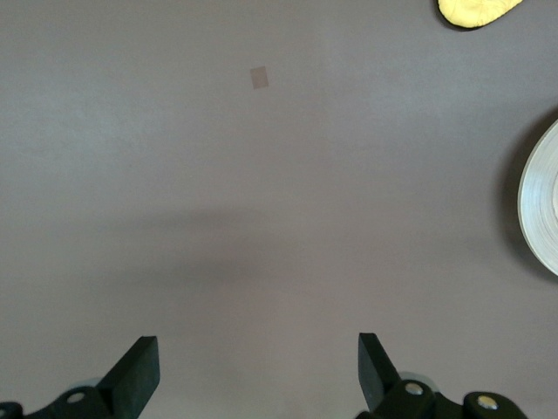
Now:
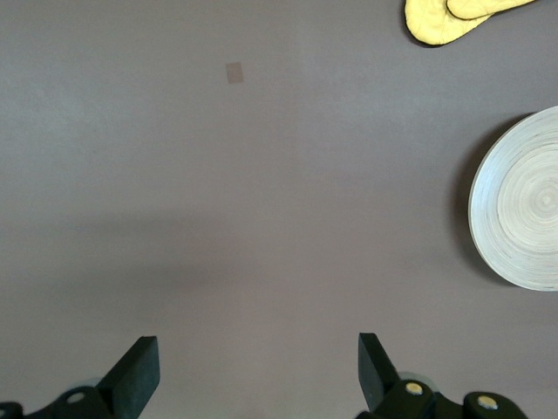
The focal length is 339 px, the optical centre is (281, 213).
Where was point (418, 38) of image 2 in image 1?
[452, 22]
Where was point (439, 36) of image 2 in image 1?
[477, 17]
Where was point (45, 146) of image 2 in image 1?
[87, 163]
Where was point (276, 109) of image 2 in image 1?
[304, 111]
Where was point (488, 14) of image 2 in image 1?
out of view
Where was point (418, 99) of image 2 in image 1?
[456, 89]
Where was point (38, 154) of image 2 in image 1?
[81, 170]
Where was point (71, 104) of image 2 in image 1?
[106, 121]
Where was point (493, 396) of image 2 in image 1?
on the gripper
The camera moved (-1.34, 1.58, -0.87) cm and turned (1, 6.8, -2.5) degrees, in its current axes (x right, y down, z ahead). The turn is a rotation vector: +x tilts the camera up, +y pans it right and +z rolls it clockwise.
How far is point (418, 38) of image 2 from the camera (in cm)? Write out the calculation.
Match in image 1: (452, 22)
Lens distortion: small
Without the rotation = (452, 22) rotated by (-1, -6.8, 2.5) degrees = (410, 46)
Parallax in x = 410 - 418 = -8 px, too small to triangulate
Estimated depth ≈ 49.9 cm
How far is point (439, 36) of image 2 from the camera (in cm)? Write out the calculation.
Match in image 1: (477, 17)
Lens distortion: small
Without the rotation = (477, 17) rotated by (-1, -6.8, 2.5) degrees = (433, 43)
Parallax in y = 43 - 36 = 7 px, too small to triangulate
Estimated depth ≈ 49.8 cm
